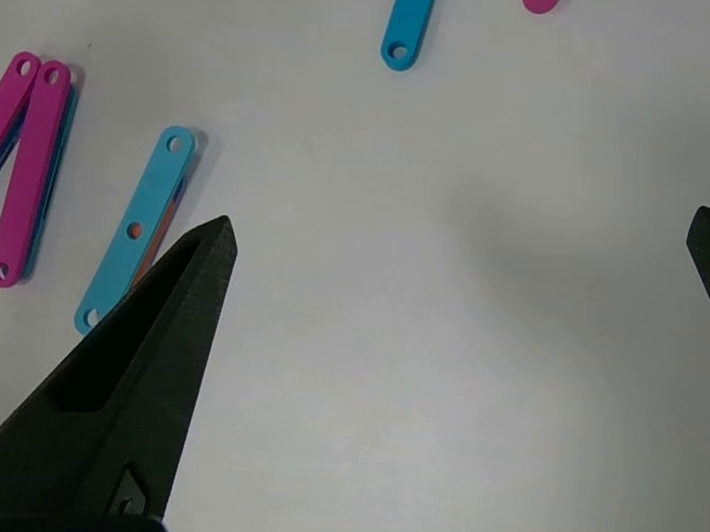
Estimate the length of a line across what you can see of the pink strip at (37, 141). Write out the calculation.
Actual size ≈ 12.8 cm
Opposite edges: (2, 286), (57, 62)
Size in pixels = √((57 − 2)² + (286 − 62)²) = 231 px
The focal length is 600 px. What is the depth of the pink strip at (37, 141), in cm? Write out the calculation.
Distance from the camera = focal length × actual size / size in pixels = 600 × 12.8 / 231 = 33.2 cm
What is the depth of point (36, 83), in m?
0.329
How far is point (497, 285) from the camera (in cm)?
28.0
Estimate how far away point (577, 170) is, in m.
0.281
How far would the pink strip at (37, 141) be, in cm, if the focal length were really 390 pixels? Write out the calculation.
Distance from the camera = focal length × actual size / size in pixels = 390 × 12.8 / 231 = 21.6 cm
